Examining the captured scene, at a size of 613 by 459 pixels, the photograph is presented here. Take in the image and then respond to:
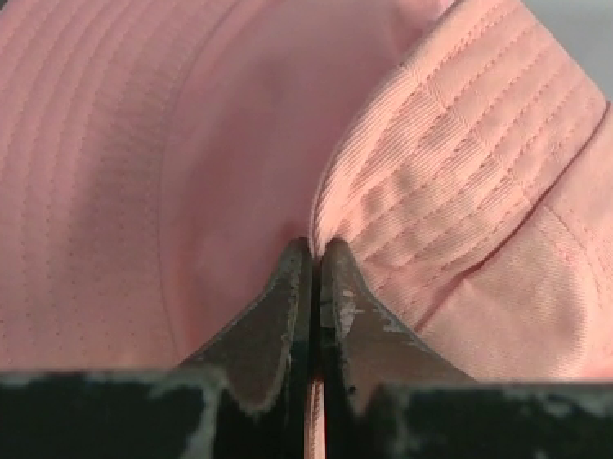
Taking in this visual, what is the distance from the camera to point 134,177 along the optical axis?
0.570 feet

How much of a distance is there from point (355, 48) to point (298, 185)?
0.041 metres

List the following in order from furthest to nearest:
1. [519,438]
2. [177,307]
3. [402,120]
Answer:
[177,307], [402,120], [519,438]

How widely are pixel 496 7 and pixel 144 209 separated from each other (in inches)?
4.22

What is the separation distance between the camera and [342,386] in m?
0.072

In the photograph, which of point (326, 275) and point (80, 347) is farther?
point (80, 347)

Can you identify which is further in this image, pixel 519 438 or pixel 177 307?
pixel 177 307

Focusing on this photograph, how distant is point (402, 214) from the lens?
144mm

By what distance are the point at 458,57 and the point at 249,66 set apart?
0.189ft

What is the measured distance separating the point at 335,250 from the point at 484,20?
0.074 metres

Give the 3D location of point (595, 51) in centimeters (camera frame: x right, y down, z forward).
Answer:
(36.5, -22.4, 77.2)

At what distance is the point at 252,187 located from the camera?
0.518 feet

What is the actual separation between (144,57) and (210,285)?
0.070 m

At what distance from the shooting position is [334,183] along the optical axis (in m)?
0.132

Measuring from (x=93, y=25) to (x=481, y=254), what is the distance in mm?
124

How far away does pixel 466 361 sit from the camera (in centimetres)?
14.8

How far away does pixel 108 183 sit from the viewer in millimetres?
173

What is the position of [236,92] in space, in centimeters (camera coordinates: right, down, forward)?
(-1.9, -3.8, 17.2)

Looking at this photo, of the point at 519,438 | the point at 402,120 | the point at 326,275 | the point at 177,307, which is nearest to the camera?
the point at 519,438

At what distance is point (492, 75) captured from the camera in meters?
0.157

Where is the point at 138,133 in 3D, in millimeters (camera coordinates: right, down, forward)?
(-46, -27, 176)

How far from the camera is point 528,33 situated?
16.5 cm
